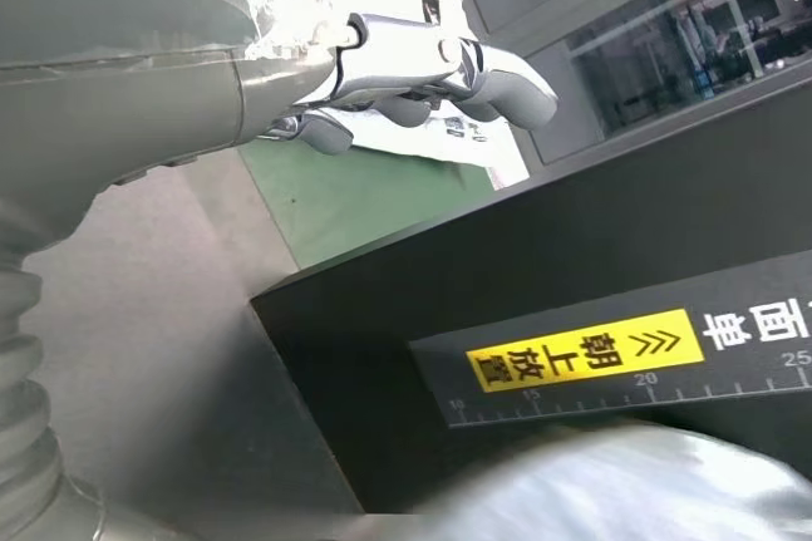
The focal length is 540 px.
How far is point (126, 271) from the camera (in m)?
0.225
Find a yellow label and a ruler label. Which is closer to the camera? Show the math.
Yellow label: at (648, 342), depth ≈ 17.7 cm
Ruler label: at (811, 319), depth ≈ 15.1 cm
Comparison: 15.1 < 17.7
Closer: ruler label
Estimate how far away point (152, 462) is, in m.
0.212
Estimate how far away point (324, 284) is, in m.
0.242
